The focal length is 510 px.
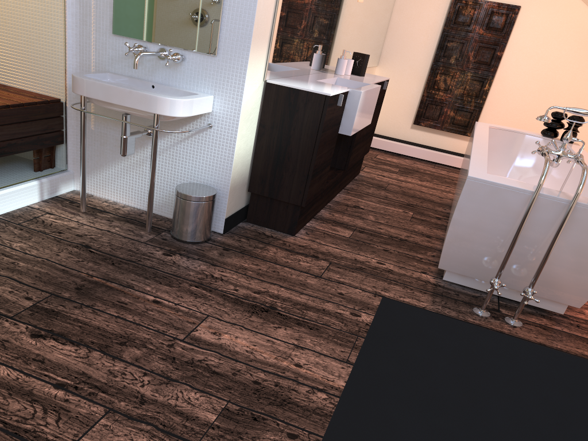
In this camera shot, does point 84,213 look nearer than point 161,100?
No

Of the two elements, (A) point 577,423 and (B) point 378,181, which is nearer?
(A) point 577,423

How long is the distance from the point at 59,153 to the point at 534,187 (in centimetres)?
256

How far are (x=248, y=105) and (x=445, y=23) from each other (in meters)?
3.44

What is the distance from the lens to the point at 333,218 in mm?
3447

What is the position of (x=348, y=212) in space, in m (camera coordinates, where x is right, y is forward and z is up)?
(0.39, 3.60, 0.20)

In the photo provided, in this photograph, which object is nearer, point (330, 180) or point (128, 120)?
point (128, 120)

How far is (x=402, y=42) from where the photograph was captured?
543 cm

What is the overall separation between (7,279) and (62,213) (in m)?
0.75

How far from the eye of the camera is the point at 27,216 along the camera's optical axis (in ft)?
8.85

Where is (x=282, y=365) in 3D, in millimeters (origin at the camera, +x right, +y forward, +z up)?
(-45, 1924, -471)

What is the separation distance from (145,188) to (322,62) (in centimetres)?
158

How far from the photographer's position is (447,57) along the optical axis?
5295mm

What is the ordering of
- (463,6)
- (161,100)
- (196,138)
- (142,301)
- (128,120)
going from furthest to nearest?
(463,6) > (196,138) > (128,120) > (161,100) > (142,301)

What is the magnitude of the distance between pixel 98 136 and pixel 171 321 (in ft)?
4.68

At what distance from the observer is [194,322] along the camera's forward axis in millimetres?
2076

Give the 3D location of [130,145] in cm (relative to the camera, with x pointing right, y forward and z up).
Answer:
(-84, 260, 49)

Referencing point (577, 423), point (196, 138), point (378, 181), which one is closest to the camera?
point (577, 423)

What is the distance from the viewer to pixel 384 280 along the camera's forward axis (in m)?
2.72

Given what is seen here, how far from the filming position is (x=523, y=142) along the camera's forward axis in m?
4.10

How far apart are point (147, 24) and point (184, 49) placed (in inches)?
8.9

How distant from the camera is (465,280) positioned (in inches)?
108

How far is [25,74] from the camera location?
256 centimetres
